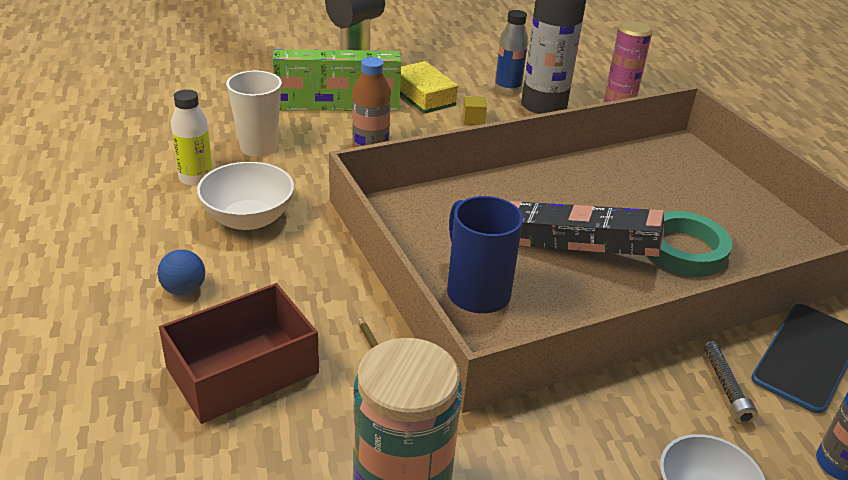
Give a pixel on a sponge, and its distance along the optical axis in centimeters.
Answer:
[427, 87], 132.5 centimeters

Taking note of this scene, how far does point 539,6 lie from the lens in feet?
4.153

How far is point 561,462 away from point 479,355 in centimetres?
12.8

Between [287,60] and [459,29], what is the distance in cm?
45.5

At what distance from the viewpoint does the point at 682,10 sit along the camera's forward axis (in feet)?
5.744

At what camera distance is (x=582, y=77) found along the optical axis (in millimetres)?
1471

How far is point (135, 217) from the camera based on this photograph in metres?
1.074

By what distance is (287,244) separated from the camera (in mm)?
1048

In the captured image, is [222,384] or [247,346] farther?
[247,346]

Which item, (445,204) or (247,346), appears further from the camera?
(445,204)

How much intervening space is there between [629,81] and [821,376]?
60.6 cm

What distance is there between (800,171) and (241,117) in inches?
30.17

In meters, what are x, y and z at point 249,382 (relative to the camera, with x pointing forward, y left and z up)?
(0.824, 0.170, -0.139)

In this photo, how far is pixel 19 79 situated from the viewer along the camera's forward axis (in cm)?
135.0

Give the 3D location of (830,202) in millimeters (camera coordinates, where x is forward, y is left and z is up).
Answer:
(1108, -534, 49)

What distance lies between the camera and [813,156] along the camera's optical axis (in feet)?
4.252

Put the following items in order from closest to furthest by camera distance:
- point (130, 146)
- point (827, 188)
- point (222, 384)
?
point (222, 384), point (827, 188), point (130, 146)

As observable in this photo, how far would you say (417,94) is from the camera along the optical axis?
1.332 metres

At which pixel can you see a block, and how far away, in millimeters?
(474,110), 1299 millimeters
